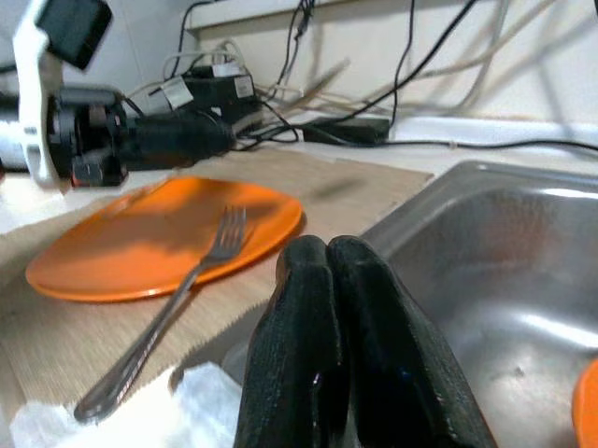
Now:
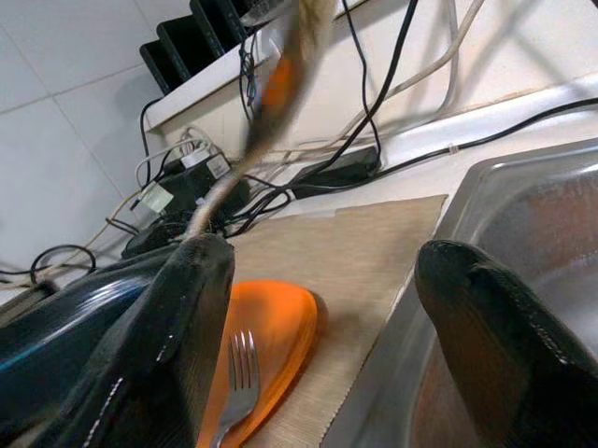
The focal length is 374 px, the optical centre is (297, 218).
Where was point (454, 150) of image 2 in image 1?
[453, 146]
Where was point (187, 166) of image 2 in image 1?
[215, 75]
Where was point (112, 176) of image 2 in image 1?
[140, 58]
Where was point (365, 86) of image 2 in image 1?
[403, 61]
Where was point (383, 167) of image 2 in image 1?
[389, 139]
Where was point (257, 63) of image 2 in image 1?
[317, 4]
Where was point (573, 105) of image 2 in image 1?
[560, 142]
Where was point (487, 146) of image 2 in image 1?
[480, 151]
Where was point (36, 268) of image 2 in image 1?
hidden
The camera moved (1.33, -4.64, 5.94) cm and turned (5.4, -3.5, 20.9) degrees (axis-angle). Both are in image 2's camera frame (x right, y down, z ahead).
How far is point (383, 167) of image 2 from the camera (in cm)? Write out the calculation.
Same point in image 1: (389, 139)
Lens distortion: small
Without the rotation = (389, 139) rotated by (-5.4, 3.5, -20.9) degrees = (383, 142)
Parallax in y = 142 − 167 = -25 px
Pixels from centre = 142 − 218 = -76 px
Depth = (focal length × move down − pixels from centre × move ahead) ÷ parallax = (374 × (-4.64) − (-76) × 5.94) ÷ (-25) = (-1735.36 − (-451.44)) ÷ (-25) = -1283.92 ÷ (-25) = 51.4 cm
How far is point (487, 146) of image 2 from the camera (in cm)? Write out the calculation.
Same point in image 1: (480, 151)
Lens distortion: small
Without the rotation = (480, 151) rotated by (-5.4, 3.5, -20.9) degrees = (474, 119)
Parallax in y = 119 − 146 = -27 px
Pixels from centre = 119 − 218 = -99 px
Depth = (focal length × move down − pixels from centre × move ahead) ÷ parallax = (374 × (-4.64) − (-99) × 5.94) ÷ (-27) = (-1735.36 − (-588.06)) ÷ (-27) = -1147.3 ÷ (-27) = 42.5 cm
